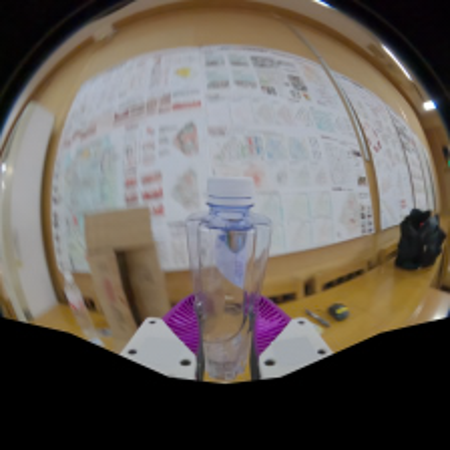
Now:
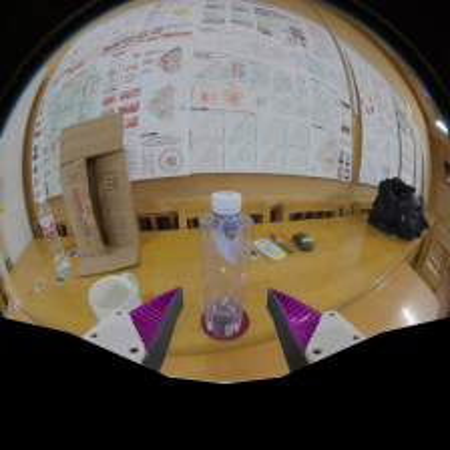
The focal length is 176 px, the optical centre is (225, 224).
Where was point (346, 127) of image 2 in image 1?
[362, 178]
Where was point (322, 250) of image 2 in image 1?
[356, 314]
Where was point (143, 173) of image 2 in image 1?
[175, 264]
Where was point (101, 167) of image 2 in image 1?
[131, 259]
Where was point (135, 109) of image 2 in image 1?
[159, 196]
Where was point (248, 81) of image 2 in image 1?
[265, 156]
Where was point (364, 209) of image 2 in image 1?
[390, 253]
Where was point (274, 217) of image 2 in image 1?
[307, 292]
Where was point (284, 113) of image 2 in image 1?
[304, 185]
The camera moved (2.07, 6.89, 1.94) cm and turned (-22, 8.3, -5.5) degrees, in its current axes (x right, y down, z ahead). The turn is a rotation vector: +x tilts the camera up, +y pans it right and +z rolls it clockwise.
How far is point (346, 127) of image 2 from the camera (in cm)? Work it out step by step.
Same point in image 1: (362, 178)
Lens distortion: too large to triangulate
Depth ≈ 62.6 cm
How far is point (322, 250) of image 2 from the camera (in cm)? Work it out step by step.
Same point in image 1: (356, 314)
Lens distortion: too large to triangulate
Depth ≈ 51.4 cm
